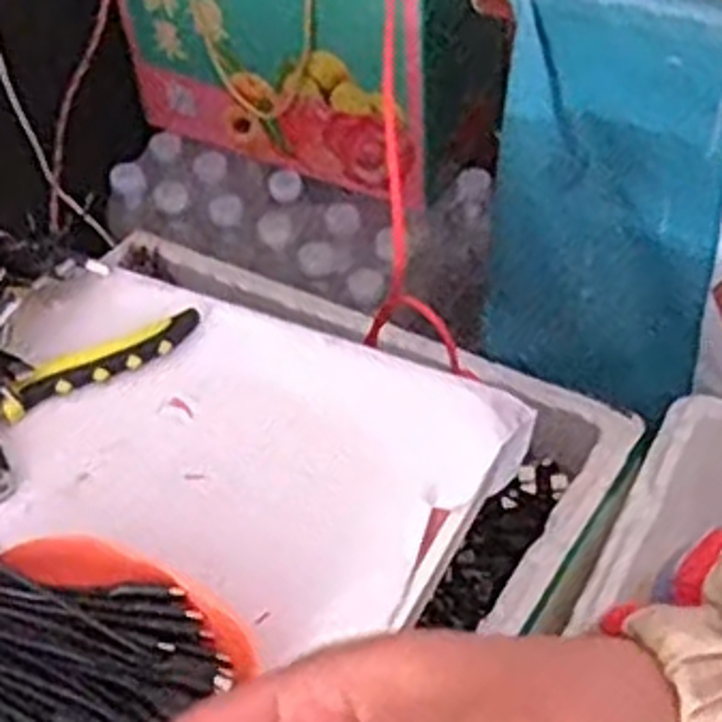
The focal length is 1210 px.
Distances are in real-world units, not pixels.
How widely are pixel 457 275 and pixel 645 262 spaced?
0.283 meters

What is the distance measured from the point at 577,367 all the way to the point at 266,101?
1.249ft

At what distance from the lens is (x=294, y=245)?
3.621 ft

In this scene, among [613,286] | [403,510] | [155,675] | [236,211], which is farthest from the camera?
[236,211]

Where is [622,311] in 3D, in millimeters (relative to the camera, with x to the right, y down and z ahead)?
(201, -37, 936)

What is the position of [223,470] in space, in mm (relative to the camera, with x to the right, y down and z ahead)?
(-63, 50, 553)

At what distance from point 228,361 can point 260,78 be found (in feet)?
1.869

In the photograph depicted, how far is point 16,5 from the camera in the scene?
1.029 metres

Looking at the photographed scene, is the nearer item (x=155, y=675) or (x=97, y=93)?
(x=155, y=675)

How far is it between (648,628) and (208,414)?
1.088ft

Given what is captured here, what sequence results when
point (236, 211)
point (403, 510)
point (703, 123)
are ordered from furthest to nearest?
point (236, 211)
point (703, 123)
point (403, 510)

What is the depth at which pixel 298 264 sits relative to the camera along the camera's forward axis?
1.091 m

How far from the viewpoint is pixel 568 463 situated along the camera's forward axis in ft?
3.136

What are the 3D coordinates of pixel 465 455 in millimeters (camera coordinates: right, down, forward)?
(47, 42, 538)

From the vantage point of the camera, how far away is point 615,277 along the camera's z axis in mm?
921

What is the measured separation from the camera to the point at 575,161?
87.3cm

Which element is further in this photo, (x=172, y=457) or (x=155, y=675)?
(x=172, y=457)

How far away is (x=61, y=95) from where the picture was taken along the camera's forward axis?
110.0 cm

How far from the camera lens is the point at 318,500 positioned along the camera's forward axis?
0.537 m

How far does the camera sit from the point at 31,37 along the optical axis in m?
1.052

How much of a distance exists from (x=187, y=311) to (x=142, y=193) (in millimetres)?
613

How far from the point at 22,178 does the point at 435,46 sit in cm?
38.0

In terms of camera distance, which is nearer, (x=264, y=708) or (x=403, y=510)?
(x=264, y=708)
